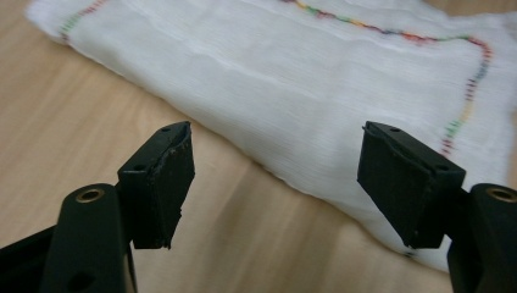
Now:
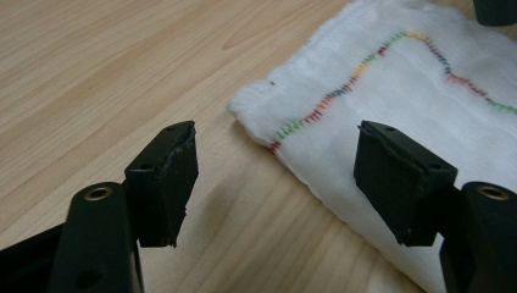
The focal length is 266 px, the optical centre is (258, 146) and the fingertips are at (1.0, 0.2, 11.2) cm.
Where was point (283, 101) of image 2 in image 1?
[64, 6]
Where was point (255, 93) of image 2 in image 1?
[43, 4]
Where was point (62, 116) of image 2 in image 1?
out of view
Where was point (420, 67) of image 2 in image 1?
out of view
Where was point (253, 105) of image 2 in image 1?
[44, 13]
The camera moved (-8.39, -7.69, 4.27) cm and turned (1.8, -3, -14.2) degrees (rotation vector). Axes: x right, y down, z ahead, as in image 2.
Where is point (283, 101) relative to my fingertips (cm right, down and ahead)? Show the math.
Match in image 1: (64, 6)
Lens distortion: small
With the camera's turn undone = (64, 6) rotated by (-1.8, 3, 14.2) degrees = (124, -19)
Shift in x = 124 − 283 = -159 px
Pixels from centre = 124 − 258 = -134 px
Depth = (focal length × move right − pixels from centre × move ahead) ÷ shift = (266 × (-8.39) − (-134) × 4.27) ÷ (-159) = (-2231.74 − (-572.18)) ÷ (-159) = -1659.56 ÷ (-159) = 10.4 cm
Right of the camera = (x − centre x) × depth ÷ focal length = (283 − 258) × 10.4 ÷ 266 = 1.0 cm
Down from the camera = (y − centre y) × depth ÷ focal length = (101 − 146) × 10.4 ÷ 266 = -1.8 cm
From the fingertips = (right, down, depth) − fingertips = (1.0, -1.8, 10.4) − (1.0, 0.2, 11.2) = (0.0, -2.0, -0.8) cm
Would the fingertips close on that exact spot? no
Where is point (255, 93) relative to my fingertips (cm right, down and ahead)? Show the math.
Match in image 1: (43, 4)
Lens distortion: small
With the camera's turn undone = (43, 4) rotated by (-1.8, 3, 14.2) degrees = (106, -25)
Shift in x = 106 − 255 = -149 px
Pixels from centre = 106 − 258 = -152 px
Depth = (focal length × move right − pixels from centre × move ahead) ÷ shift = (266 × (-8.39) − (-152) × 4.27) ÷ (-149) = (-2231.74 − (-649.04)) ÷ (-149) = -1582.7 ÷ (-149) = 10.6 cm
Right of the camera = (x − centre x) × depth ÷ focal length = (255 − 258) × 10.6 ÷ 266 = -0.1 cm
Down from the camera = (y − centre y) × depth ÷ focal length = (93 − 146) × 10.6 ÷ 266 = -2.1 cm
From the fingertips = (right, down, depth) − fingertips = (-0.1, -2.1, 10.6) − (1.0, 0.2, 11.2) = (-1.1, -2.3, -0.6) cm
Would the fingertips close on that exact spot? no
